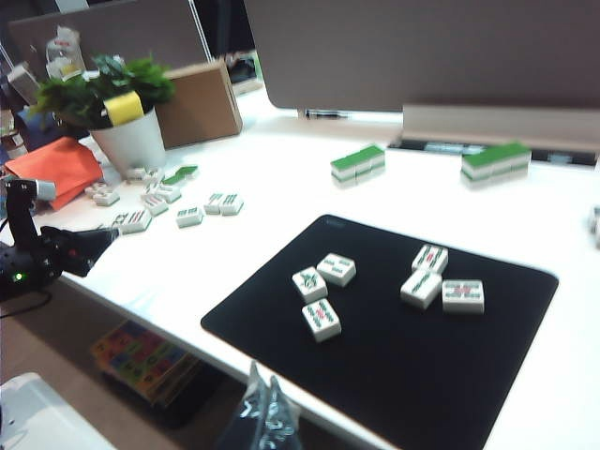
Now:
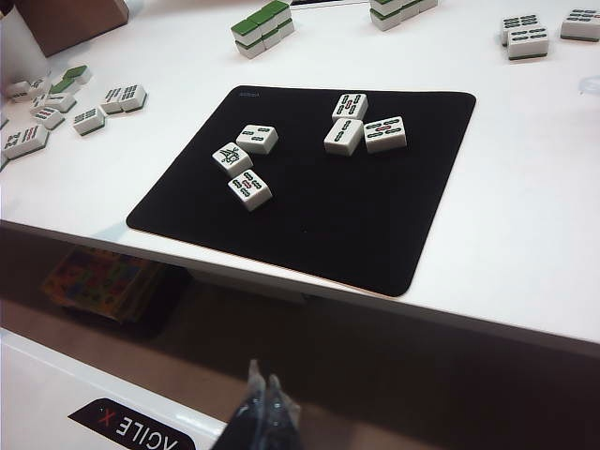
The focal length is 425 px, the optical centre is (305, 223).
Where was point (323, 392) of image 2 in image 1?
out of view
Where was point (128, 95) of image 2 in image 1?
[228, 201]
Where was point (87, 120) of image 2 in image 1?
[188, 216]
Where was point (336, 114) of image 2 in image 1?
[416, 265]
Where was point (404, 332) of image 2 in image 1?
out of view
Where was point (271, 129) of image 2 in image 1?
[351, 264]
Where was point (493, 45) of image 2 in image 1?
[581, 227]
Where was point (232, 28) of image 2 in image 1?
[332, 163]
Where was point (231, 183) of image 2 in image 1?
[305, 309]
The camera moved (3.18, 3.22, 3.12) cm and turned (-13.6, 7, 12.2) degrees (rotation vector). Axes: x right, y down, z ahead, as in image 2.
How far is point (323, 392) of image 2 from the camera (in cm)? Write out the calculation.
In image 1: out of view, so can't triangulate
Depth by eye ≈ 110.0 cm
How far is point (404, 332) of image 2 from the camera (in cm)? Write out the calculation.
In image 1: out of view, so can't triangulate
Depth by eye ≈ 114.5 cm
